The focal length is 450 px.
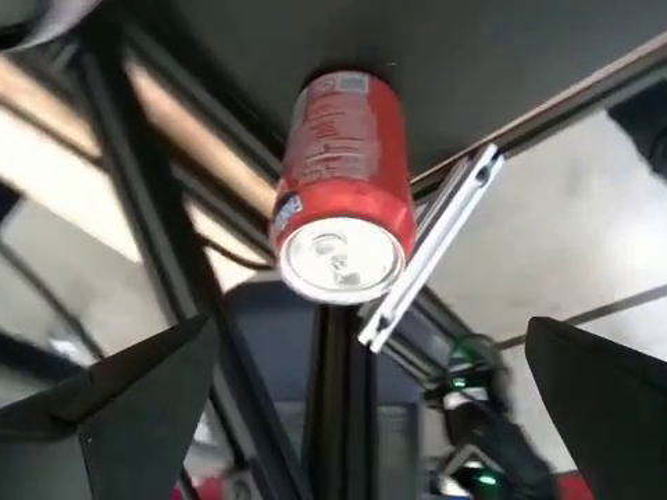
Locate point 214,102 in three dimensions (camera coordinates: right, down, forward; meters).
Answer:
(-0.073, -0.091, 0.276)

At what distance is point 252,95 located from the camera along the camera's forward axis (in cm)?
28.0

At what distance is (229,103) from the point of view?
28.0 cm

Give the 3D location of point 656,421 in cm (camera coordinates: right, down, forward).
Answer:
(4.9, 2.6, 6.8)

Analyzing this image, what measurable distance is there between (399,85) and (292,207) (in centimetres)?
12.3

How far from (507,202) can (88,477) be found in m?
1.546

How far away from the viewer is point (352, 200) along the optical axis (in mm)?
189

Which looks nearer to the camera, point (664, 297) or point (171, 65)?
point (171, 65)

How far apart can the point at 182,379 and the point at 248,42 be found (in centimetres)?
22.5

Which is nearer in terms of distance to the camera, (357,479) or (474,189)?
(357,479)

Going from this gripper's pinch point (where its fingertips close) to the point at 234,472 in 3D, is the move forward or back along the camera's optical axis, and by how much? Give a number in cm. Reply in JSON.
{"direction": "forward", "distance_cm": 7.3}

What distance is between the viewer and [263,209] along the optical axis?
13.60 inches

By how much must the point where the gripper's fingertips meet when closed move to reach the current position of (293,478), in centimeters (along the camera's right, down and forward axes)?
(-2.6, 7.7, 8.1)

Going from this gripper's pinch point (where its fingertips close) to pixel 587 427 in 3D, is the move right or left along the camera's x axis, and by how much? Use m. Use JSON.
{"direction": "right", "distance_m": 0.038}

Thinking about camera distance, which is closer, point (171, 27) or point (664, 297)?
point (171, 27)

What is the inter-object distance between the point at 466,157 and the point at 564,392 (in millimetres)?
234

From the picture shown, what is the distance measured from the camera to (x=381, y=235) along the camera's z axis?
0.191m

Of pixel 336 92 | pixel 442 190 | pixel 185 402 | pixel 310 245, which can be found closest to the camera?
pixel 185 402

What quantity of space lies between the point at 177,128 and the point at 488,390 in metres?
0.372

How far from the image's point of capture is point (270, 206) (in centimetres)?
34.2

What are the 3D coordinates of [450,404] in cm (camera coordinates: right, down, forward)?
(11.9, 15.7, 45.6)

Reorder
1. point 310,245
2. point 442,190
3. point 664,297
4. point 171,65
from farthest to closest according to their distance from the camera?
point 664,297 → point 442,190 → point 171,65 → point 310,245

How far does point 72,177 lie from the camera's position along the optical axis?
1.144 feet

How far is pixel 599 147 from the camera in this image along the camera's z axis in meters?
1.298

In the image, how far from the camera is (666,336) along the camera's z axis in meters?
1.712

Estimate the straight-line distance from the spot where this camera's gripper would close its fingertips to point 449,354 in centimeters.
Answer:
37.6

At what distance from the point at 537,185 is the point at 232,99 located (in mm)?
1337
